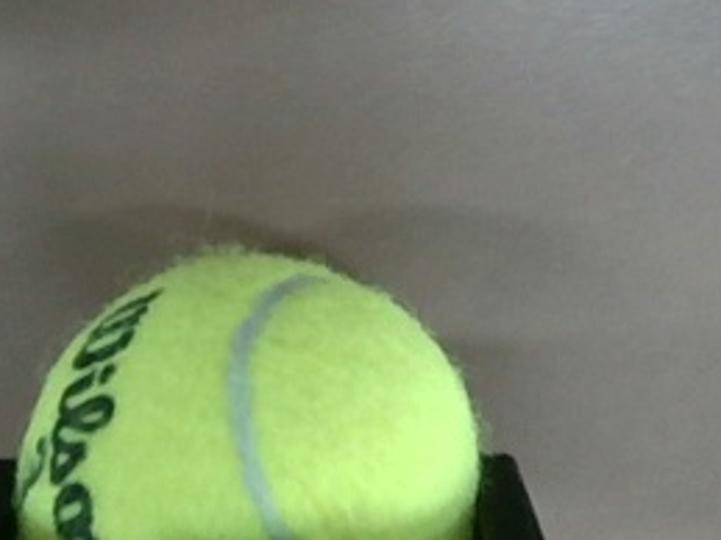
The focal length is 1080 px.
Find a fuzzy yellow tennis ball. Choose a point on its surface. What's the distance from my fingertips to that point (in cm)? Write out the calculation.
Where the fingertips would meet: pixel (252, 502), depth: about 16.4 cm
Fuzzy yellow tennis ball: pixel (246, 494), depth: about 12.2 cm
Ahead = object depth - fingertip depth = 12.2 - 16.4 = -4.2 cm
Right of the fingertips: about 0.2 cm
Down from the fingertips: about -1.6 cm
Straight-line distance = sqrt(ahead^2 + right^2 + down^2) = sqrt((-4.2)^2 + 0.2^2 + (-1.6)^2) = 4.5 cm
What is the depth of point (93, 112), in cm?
16.7
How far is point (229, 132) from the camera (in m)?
0.168
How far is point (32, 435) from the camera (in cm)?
13.4
